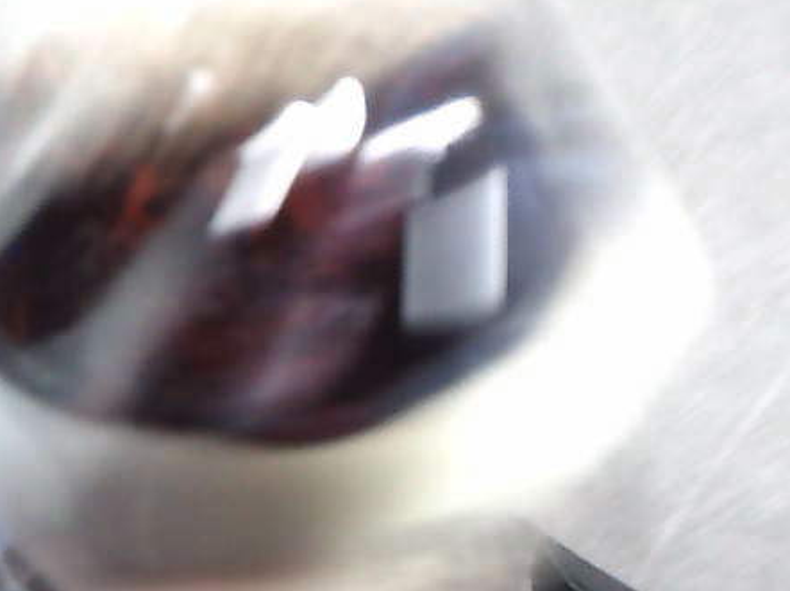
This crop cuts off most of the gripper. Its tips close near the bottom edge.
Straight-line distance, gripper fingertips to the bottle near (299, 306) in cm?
17.5 centimetres
